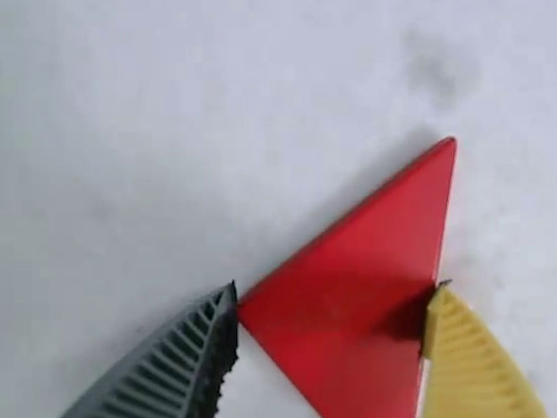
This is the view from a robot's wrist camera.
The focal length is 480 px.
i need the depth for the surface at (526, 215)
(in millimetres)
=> 126 millimetres
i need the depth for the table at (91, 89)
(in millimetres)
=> 117 millimetres
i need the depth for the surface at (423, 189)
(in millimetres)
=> 119 millimetres
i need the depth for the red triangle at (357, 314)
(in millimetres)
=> 121 millimetres
